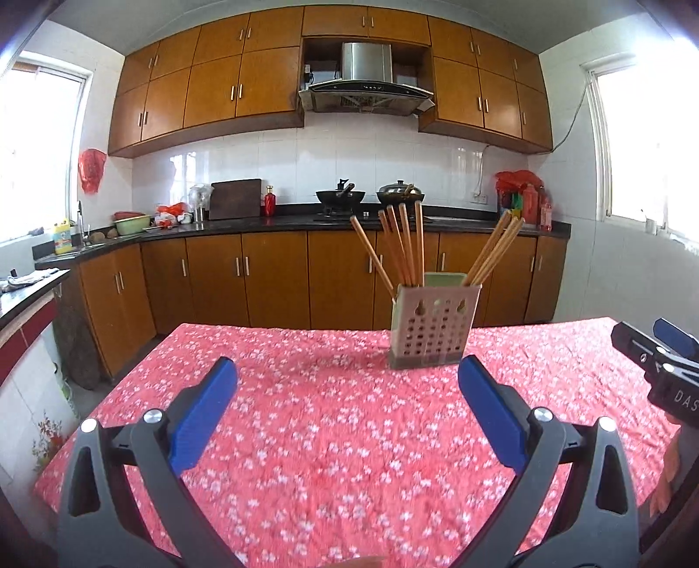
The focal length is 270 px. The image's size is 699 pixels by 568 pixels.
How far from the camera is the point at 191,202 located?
5.626 feet

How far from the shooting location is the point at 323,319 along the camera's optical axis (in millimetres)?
1575

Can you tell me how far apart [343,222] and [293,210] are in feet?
1.921

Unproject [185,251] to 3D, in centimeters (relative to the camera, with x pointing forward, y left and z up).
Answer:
(138.6, 97.1, 19.9)

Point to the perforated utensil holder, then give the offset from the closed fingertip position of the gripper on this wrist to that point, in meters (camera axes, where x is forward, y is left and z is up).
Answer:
(429, 325), offset (0.256, -0.121, -0.026)

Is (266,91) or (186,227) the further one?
(186,227)

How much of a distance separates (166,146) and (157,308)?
51.26 inches

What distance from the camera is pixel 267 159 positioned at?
1.779 meters

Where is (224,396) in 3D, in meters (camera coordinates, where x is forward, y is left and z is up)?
(0.095, 0.051, -0.046)

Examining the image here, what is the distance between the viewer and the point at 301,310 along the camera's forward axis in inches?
60.94

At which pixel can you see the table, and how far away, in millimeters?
(331,437), 275 millimeters

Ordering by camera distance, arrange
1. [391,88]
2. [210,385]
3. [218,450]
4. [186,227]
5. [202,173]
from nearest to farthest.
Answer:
[210,385], [218,450], [391,88], [186,227], [202,173]

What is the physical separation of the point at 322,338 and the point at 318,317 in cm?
108.6

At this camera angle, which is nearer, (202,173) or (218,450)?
(218,450)

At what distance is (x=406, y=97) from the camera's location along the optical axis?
1366 mm

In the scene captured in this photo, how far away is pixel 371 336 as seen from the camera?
1.677ft

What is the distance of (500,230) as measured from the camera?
31.8 cm

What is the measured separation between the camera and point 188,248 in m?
1.381

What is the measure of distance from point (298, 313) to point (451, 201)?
4.734 feet
